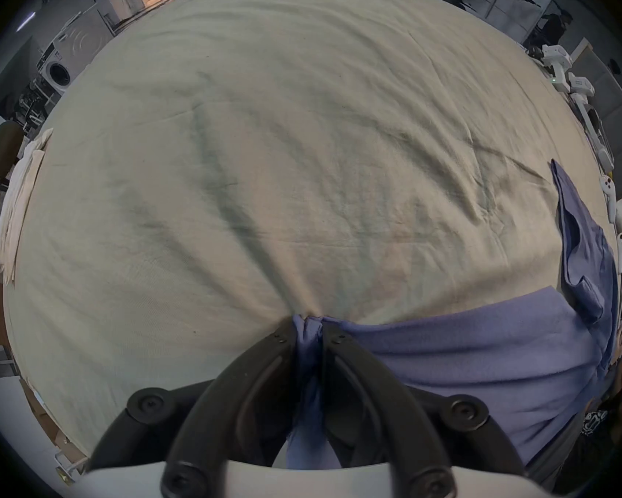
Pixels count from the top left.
Camera distance of the spot at pixel 192,347? Answer: Looks like 11.0 centimetres.
depth of the spot at pixel 247,218 Answer: Its depth is about 11.0 centimetres.
I want to know how far the spot at pixel 296,148 is from the camera. Answer: Roughly 11.2 centimetres.
What's the camera's distance to the spot at pixel 430,182? Answer: 12.1 centimetres, roughly.
